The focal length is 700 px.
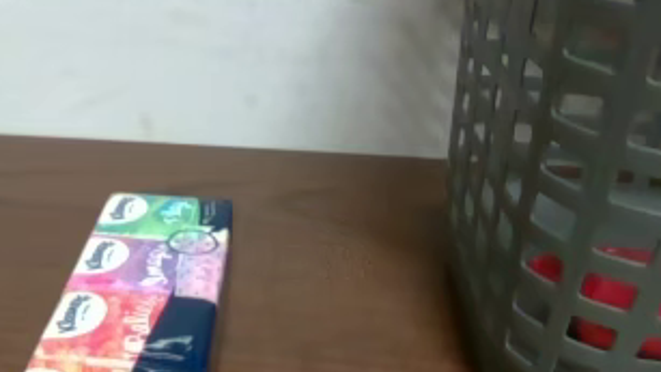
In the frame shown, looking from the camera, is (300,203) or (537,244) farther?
(300,203)

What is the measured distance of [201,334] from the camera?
29.4 centimetres

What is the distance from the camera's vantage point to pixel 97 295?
0.308 m

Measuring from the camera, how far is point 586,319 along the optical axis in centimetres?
29.8

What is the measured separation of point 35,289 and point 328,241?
19.9cm

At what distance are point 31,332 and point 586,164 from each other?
28.4 cm

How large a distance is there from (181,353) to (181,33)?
1.160 ft

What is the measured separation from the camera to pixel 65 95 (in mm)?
581

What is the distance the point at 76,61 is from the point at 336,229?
261 millimetres

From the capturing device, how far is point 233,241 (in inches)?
18.71

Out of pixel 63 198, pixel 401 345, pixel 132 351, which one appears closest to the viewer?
pixel 132 351

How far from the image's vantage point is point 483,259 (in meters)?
0.366

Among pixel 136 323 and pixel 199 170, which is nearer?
pixel 136 323

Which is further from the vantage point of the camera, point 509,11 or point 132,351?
point 509,11

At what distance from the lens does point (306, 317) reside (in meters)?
0.407

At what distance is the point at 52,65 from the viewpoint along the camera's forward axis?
569mm

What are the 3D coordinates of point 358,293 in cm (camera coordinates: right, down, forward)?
(1.6, 6.8, 43.7)

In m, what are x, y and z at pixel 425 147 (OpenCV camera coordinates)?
(0.081, -0.032, 0.638)

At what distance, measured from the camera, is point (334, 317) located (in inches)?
16.17

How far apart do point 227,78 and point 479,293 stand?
310 millimetres

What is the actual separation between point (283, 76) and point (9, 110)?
237 mm

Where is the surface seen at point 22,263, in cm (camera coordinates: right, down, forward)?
(-19.4, 4.8, 41.8)

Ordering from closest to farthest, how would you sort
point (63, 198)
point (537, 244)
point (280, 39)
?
point (537, 244), point (63, 198), point (280, 39)
